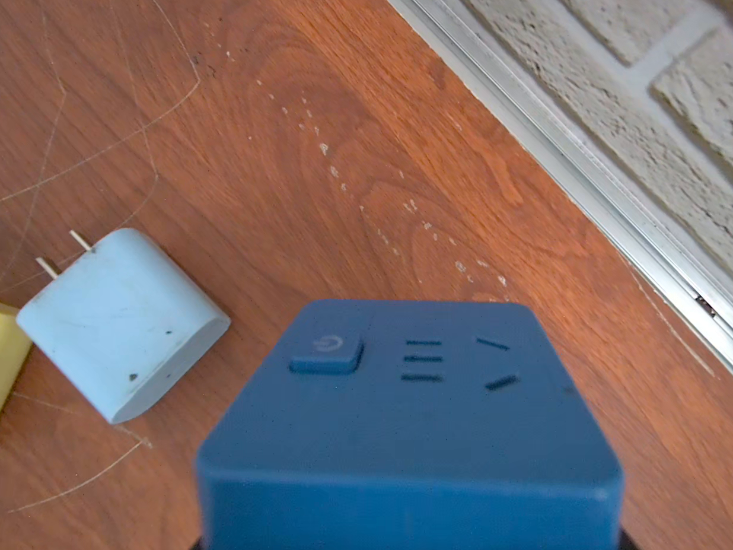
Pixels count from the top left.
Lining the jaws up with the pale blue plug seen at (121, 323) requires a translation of 9.4 cm left and 1.4 cm up.
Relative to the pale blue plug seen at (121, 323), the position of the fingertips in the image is lower.
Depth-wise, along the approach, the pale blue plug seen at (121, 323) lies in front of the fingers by 4.1 cm.
